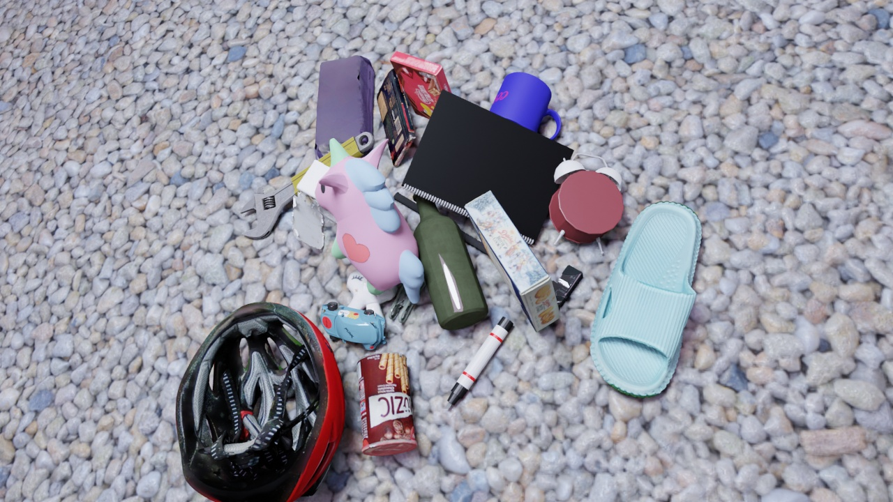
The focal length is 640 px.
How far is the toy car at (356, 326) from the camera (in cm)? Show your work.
Endpoints: (320, 319), (384, 333)
Real span ~ 9.3 cm
Span in pixels = sqrt((384 - 320)**2 + (333 - 319)**2) = 66 px
Depth = focal length * real span / span in pixels = 640 * 9.3 / 66 = 90.2 cm
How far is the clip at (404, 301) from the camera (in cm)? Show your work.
Endpoints: (423, 282), (392, 321)
Real span ~ 7.3 cm
Span in pixels = sqrt((423 - 392)**2 + (321 - 282)**2) = 50 px
Depth = focal length * real span / span in pixels = 640 * 7.3 / 50 = 93.4 cm
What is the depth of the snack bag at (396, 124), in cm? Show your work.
Endpoints: (386, 76), (405, 156)
Real span ~ 13.6 cm
Span in pixels = sqrt((405 - 386)**2 + (156 - 76)**2) = 82 px
Depth = focal length * real span / span in pixels = 640 * 13.6 / 82 = 106.1 cm
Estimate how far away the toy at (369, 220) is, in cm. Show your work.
Endpoints: (333, 138), (378, 293)
Real span ~ 21.7 cm
Span in pixels = sqrt((378 - 333)**2 + (293 - 138)**2) = 161 px
Depth = focal length * real span / span in pixels = 640 * 21.7 / 161 = 86.3 cm
